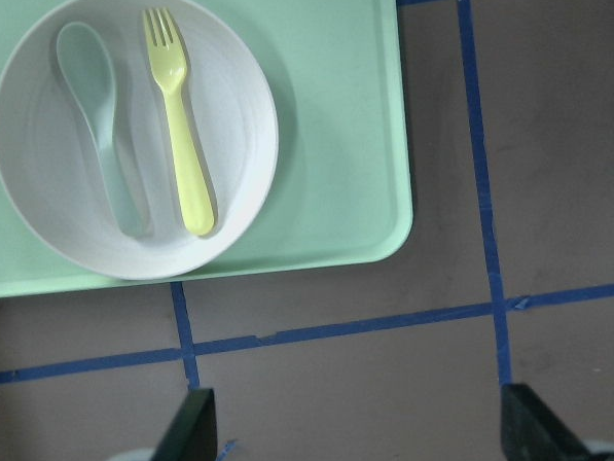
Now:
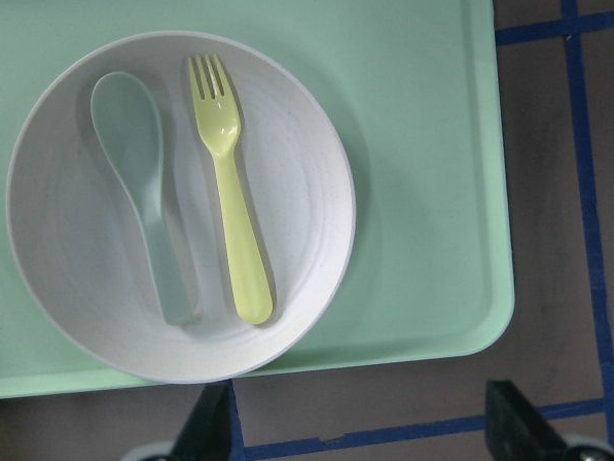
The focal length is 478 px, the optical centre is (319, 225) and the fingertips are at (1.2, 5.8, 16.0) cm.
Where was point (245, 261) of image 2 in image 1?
[190, 183]
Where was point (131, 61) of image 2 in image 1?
[93, 13]
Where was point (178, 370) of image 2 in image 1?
[135, 270]
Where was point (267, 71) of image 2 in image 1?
[208, 22]
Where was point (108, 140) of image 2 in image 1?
[72, 79]
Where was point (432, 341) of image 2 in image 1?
[348, 251]
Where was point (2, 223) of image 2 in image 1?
out of view
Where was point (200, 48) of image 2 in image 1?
[152, 2]
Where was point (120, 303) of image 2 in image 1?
[86, 217]
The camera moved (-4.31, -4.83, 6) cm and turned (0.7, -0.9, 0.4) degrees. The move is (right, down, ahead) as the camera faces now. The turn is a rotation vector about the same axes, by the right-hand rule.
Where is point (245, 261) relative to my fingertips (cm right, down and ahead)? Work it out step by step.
Same point in image 1: (190, 183)
Lens distortion: small
Without the rotation = (190, 183) rotated by (-0.7, 0.9, -0.4) degrees = (198, 190)
Shift in y = 190 − 261 = -71 px
Pixels from centre = 190 − 225 = -35 px
Depth = (focal length × move down − pixels from centre × move ahead) ÷ shift = (478 × (-4.83) − (-35) × 6) ÷ (-71) = (-2308.74 − (-210)) ÷ (-71) = -2098.74 ÷ (-71) = 29.6 cm
Right of the camera = (x − centre x) × depth ÷ focal length = (245 − 319) × 29.6 ÷ 478 = -4.6 cm
Down from the camera = (y − centre y) × depth ÷ focal length = (261 − 225) × 29.6 ÷ 478 = 2.2 cm
From the fingertips = (right, down, depth) − fingertips = (-4.6, 2.2, 29.6) − (1.2, 5.8, 16.0) = (-5.8, -3.6, 13.6) cm
Between the fingers? no
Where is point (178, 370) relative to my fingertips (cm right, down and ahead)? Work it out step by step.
Same point in image 1: (135, 270)
Lens distortion: small
Without the rotation = (135, 270) rotated by (-0.7, 0.9, -0.4) degrees = (144, 277)
Shift in y = 277 − 370 = -93 px
Pixels from centre = 277 − 225 = 52 px
Depth = (focal length × move down − pixels from centre × move ahead) ÷ shift = (478 × (-4.83) − 52 × 6) ÷ (-93) = (-2308.74 − 312) ÷ (-93) = -2620.74 ÷ (-93) = 28.2 cm
Right of the camera = (x − centre x) × depth ÷ focal length = (178 − 319) × 28.2 ÷ 478 = -8.3 cm
Down from the camera = (y − centre y) × depth ÷ focal length = (370 − 225) × 28.2 ÷ 478 = 8.6 cm
From the fingertips = (right, down, depth) − fingertips = (-8.3, 8.6, 28.2) − (1.2, 5.8, 16.0) = (-9.5, 2.8, 12.2) cm
Between the fingers? no
